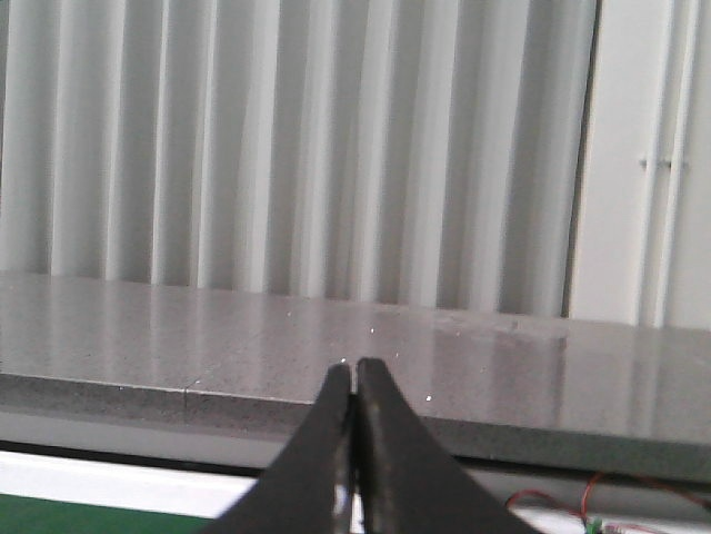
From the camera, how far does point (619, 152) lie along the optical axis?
3.381ft

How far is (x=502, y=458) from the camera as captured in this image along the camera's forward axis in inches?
22.01

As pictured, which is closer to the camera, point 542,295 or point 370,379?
point 370,379

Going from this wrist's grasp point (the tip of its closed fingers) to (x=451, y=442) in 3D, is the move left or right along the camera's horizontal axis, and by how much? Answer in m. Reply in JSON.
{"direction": "right", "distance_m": 0.099}

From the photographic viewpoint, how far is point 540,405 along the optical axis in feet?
2.00

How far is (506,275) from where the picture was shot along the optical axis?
3.512 feet

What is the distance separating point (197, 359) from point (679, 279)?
89.7cm

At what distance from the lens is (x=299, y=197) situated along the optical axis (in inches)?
42.30

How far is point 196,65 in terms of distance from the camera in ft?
3.53

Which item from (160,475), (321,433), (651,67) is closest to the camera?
(321,433)

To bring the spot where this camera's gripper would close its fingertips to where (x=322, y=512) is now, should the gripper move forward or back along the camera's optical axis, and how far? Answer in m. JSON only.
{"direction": "back", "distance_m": 0.052}

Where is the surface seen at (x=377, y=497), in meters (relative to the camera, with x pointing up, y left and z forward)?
(-0.033, -0.003, 0.075)

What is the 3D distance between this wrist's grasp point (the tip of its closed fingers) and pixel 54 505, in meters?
0.41

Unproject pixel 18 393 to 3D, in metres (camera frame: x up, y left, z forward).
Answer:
(-0.153, 0.368, 0.609)

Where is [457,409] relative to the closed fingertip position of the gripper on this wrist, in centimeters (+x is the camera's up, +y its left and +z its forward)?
(-13.3, -10.8, 46.4)

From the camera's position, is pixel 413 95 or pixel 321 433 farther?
pixel 413 95

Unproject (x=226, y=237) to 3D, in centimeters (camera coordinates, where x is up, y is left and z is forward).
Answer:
(3.3, 25.2, 109.5)

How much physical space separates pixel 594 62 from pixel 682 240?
1.221 feet

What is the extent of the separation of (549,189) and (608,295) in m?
0.24

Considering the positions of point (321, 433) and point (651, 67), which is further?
point (651, 67)

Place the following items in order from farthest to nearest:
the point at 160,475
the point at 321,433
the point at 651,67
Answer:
the point at 651,67
the point at 160,475
the point at 321,433

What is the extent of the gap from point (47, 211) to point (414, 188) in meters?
0.78

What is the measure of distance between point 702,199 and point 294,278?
786mm

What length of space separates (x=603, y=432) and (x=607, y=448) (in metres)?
0.02

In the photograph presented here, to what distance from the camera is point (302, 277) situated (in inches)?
42.89

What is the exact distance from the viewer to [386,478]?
0.07 m

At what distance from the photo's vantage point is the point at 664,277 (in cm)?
104.4
